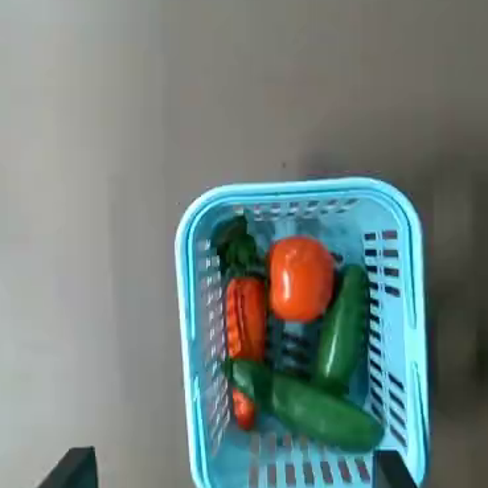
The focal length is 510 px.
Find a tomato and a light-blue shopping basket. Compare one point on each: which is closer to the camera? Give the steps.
Tomato: pixel (298, 277), depth ≈ 48.5 cm
Light-blue shopping basket: pixel (402, 290), depth ≈ 43.3 cm
Depths: 43.3 < 48.5
Answer: light-blue shopping basket
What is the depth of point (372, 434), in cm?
48.9
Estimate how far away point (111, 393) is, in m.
0.572
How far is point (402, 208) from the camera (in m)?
0.414
